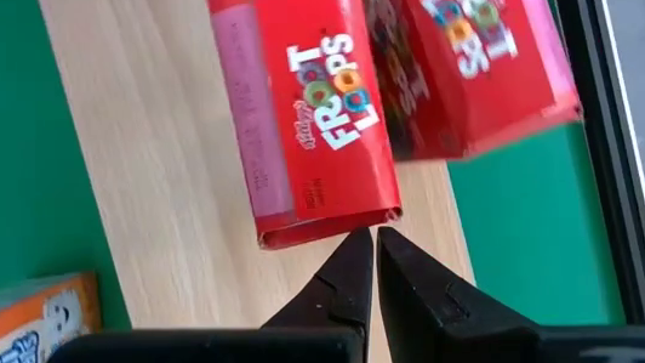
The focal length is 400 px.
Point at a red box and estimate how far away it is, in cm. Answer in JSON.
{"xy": [287, 13], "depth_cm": 10.2}
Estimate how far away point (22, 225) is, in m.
0.25
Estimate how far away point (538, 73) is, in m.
0.11
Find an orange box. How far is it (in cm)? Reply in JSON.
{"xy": [18, 322], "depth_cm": 17.8}
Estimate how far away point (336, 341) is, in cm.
3.5
